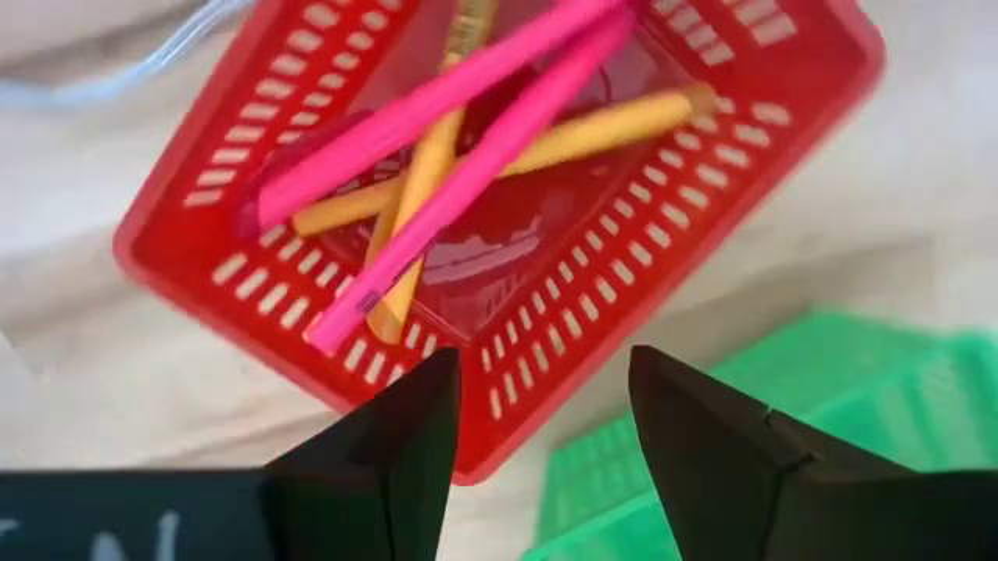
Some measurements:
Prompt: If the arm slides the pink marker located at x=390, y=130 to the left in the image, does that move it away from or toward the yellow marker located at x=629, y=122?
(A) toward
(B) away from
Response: (B)

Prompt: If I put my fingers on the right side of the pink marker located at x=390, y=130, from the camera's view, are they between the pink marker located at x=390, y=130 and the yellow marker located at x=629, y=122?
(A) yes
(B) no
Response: (A)

